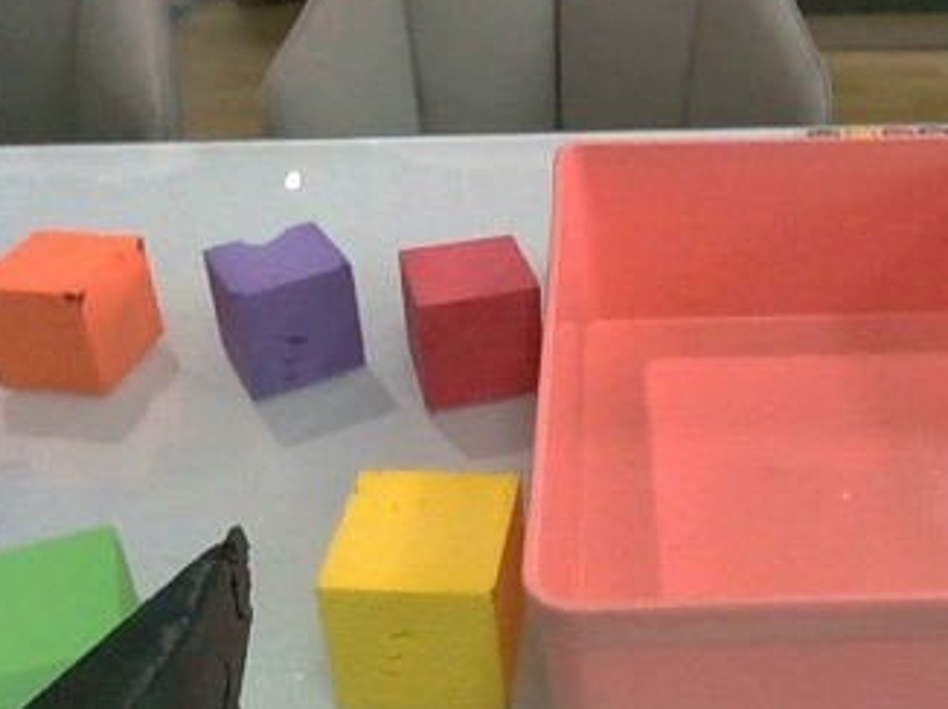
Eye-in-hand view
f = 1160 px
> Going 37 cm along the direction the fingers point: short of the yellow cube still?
No.
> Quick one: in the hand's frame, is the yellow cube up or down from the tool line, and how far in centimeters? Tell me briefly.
About 19.9 cm down.
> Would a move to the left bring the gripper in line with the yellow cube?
Yes.
